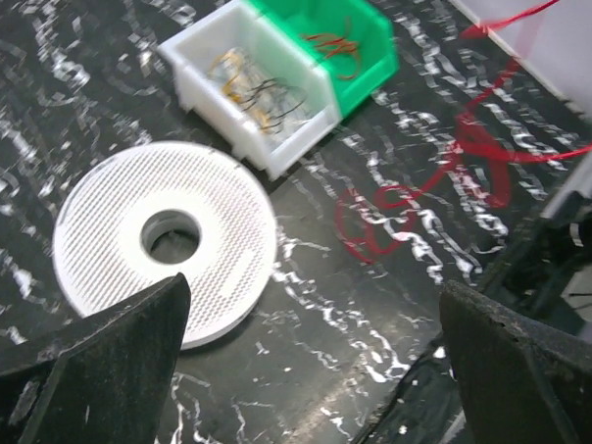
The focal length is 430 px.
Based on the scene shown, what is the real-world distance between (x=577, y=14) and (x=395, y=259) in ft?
1.532

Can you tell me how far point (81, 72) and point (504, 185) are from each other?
561 millimetres

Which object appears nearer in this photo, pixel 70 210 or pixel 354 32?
pixel 70 210

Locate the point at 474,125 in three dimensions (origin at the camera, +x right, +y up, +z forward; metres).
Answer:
(0.258, 0.138, 0.598)

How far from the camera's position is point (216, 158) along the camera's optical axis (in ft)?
1.433

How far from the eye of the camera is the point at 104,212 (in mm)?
398

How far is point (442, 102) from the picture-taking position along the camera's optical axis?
1.972ft

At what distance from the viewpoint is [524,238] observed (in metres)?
0.544

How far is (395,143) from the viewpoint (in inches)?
22.13

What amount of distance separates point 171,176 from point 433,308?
1.073 feet

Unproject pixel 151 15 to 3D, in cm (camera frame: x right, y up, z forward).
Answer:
(-18.8, 26.9, 56.5)

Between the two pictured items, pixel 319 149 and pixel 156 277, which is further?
pixel 319 149

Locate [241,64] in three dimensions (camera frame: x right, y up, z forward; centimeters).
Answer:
(-6.7, 19.6, 53.6)

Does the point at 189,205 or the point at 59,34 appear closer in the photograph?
the point at 189,205

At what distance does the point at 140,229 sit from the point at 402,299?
0.295 m

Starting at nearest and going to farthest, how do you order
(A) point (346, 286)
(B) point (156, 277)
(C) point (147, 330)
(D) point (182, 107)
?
1. (C) point (147, 330)
2. (B) point (156, 277)
3. (A) point (346, 286)
4. (D) point (182, 107)

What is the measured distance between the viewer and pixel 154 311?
4.68 inches

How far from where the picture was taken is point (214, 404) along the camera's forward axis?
0.418 metres

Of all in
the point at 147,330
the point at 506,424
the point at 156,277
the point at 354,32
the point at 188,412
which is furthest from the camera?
the point at 354,32

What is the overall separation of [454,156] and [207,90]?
13.25 inches

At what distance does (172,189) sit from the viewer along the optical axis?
1.370 ft

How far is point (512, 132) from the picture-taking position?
606 millimetres

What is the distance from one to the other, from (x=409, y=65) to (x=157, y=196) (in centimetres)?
41.4
